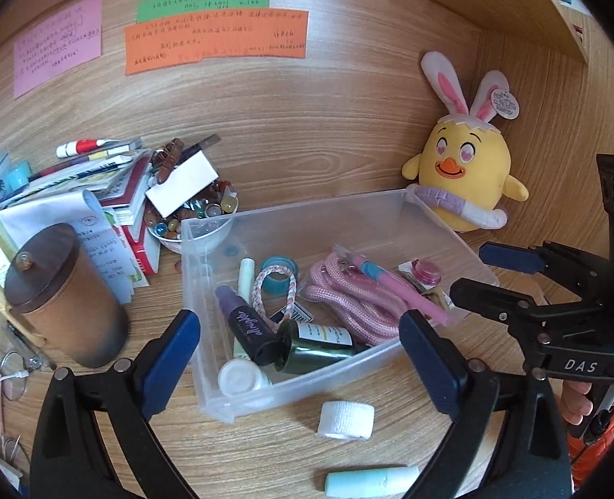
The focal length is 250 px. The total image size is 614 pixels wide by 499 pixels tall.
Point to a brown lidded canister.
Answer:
[60,297]

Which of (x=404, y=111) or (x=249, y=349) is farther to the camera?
(x=404, y=111)

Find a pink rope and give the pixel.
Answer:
(353, 301)

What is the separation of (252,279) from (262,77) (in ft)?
0.744

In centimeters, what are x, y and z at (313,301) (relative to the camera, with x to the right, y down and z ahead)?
(0.6, 4.7, 22.3)

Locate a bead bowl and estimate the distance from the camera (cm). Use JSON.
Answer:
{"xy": [196, 223], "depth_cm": 21.1}

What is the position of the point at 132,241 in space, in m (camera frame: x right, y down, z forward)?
(-0.169, -0.007, 0.202)

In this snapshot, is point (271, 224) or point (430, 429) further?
point (271, 224)

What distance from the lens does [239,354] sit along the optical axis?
0.174 metres

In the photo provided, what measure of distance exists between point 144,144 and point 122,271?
0.492ft

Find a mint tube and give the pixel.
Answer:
(372, 481)

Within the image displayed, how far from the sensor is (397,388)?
0.615 ft

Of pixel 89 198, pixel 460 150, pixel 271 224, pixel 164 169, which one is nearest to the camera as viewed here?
pixel 89 198

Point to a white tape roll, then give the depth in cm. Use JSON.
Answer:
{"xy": [345, 420], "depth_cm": 13.9}

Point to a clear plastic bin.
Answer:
[296,213]

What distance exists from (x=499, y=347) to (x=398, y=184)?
318 mm

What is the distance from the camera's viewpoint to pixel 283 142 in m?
0.305

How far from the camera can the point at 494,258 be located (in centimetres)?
16.2

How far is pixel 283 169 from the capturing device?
1.084 feet

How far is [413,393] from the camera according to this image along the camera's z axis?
7.21 inches

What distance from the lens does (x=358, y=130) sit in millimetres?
328

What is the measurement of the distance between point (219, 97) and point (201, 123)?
3.7 centimetres

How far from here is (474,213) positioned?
270mm
